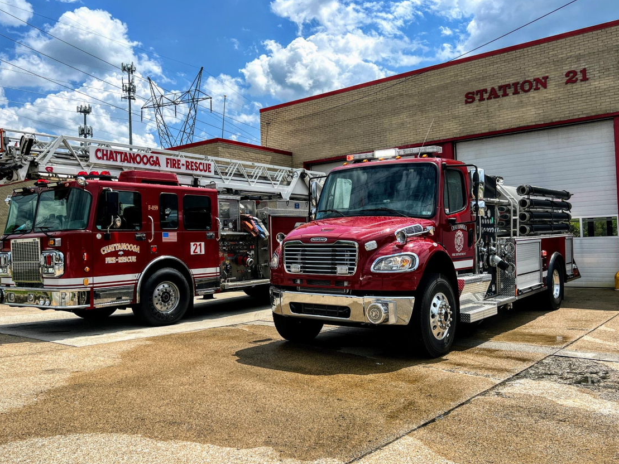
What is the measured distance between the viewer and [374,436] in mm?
3918

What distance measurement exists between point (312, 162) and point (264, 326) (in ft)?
40.2

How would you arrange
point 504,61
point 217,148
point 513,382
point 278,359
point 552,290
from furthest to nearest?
point 217,148, point 504,61, point 552,290, point 278,359, point 513,382

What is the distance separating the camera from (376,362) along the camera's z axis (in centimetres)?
626

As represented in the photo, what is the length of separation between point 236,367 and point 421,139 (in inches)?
518

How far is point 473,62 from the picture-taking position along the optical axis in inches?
641

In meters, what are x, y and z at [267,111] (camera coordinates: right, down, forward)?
(-1.77, -5.05, 22.05)

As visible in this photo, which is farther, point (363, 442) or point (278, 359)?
point (278, 359)

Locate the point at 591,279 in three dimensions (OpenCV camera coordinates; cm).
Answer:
(749, 125, 1424)

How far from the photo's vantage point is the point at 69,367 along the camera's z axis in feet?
20.0

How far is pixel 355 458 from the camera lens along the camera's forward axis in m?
3.54

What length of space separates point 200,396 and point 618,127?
13129 millimetres

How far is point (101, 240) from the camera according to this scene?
867 cm

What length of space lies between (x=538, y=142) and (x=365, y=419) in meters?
13.0

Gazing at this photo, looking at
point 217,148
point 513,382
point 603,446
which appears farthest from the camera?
point 217,148

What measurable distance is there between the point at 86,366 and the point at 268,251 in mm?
6148

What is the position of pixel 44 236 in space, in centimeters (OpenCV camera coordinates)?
(-429, 8, 852)

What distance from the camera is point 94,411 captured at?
14.8 ft

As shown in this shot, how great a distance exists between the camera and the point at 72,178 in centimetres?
907

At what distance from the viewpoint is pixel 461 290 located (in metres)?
6.86

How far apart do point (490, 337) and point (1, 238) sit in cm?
842

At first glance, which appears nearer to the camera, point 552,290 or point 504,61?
point 552,290

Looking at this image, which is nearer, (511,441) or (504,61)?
(511,441)
